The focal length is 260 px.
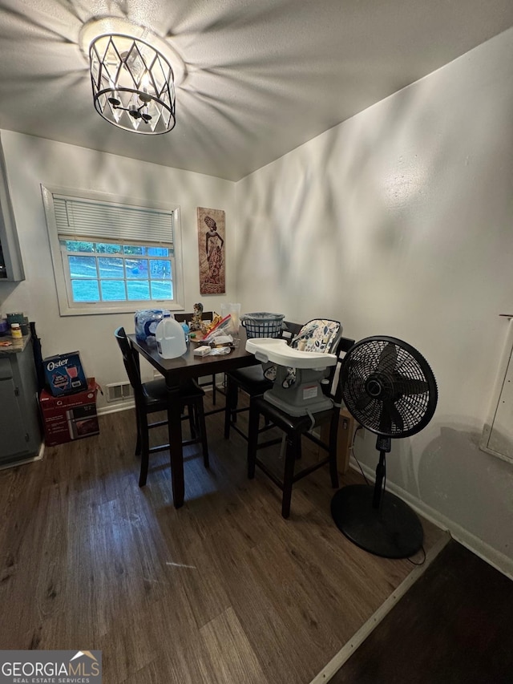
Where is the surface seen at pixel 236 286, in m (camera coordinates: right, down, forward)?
(-0.26, -0.70, 3.36)

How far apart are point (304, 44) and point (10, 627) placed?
2780mm

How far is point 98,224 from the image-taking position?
96.8 inches

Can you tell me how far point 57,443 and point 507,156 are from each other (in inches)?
132

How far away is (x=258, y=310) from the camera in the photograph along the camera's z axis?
9.80 ft

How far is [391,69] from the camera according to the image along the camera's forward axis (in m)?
1.37

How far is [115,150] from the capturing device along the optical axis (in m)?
2.32

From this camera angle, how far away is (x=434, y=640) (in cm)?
104

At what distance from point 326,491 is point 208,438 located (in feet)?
3.46

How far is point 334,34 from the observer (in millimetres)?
1173

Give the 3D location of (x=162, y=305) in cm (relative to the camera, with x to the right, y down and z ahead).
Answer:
(-104, -41, 292)

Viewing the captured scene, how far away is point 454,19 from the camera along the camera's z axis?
110 centimetres

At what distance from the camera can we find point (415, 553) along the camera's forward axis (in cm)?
136

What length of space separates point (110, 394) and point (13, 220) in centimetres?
168

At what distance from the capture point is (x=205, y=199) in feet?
9.61

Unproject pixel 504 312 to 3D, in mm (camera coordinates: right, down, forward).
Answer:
(1161, -139, 1237)

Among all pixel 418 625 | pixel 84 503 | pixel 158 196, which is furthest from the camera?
pixel 158 196

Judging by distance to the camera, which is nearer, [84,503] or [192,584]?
[192,584]

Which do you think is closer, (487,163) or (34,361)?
(487,163)

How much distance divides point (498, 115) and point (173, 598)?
2.59 metres

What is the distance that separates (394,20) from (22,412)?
2.98 m

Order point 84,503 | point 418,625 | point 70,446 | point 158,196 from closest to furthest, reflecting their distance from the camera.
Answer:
point 418,625 < point 84,503 < point 70,446 < point 158,196

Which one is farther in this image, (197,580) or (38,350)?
(38,350)
